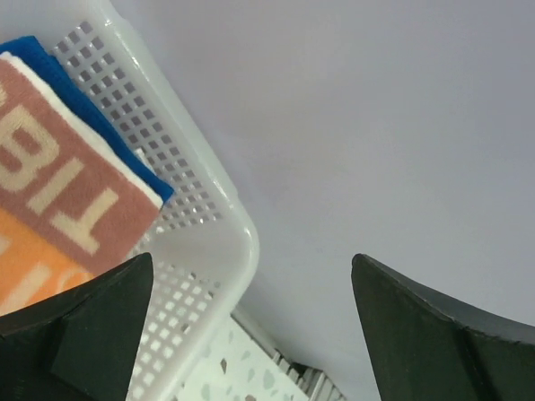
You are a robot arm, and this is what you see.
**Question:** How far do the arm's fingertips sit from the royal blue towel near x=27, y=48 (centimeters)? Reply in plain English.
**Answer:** Estimated at 20.1 cm.

